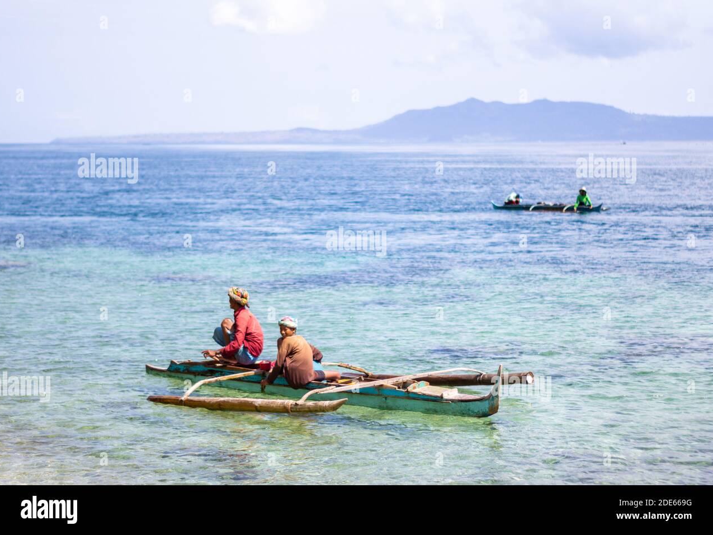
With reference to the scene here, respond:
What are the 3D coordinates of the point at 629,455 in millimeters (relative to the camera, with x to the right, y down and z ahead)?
(4244, 2918, 13712)

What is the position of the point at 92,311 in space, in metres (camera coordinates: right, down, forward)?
(-7.65, 1.29, 25.56)

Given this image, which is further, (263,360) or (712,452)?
(263,360)

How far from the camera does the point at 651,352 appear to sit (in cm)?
2028

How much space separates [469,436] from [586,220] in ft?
126

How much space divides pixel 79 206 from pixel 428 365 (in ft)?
174

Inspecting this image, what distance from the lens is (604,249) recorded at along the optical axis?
38.7m

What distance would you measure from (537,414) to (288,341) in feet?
15.3

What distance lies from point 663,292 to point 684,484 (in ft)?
54.3

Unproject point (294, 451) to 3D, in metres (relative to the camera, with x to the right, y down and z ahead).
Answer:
(-0.97, 2.92, 13.97)

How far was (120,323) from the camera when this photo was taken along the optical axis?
2401cm

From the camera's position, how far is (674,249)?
3832 centimetres

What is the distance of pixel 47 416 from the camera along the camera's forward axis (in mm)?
15944

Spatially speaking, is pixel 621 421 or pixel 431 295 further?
pixel 431 295

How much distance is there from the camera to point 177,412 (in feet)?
52.7

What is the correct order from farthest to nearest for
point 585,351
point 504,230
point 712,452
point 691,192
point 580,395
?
1. point 691,192
2. point 504,230
3. point 585,351
4. point 580,395
5. point 712,452

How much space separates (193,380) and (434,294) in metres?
12.4

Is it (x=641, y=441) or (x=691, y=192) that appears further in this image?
(x=691, y=192)

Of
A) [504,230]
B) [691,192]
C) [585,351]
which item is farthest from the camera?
[691,192]

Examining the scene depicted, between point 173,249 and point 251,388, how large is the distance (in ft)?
82.2

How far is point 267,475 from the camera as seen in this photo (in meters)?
13.0

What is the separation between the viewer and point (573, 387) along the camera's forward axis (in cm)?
1760

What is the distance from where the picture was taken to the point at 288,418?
1562 centimetres
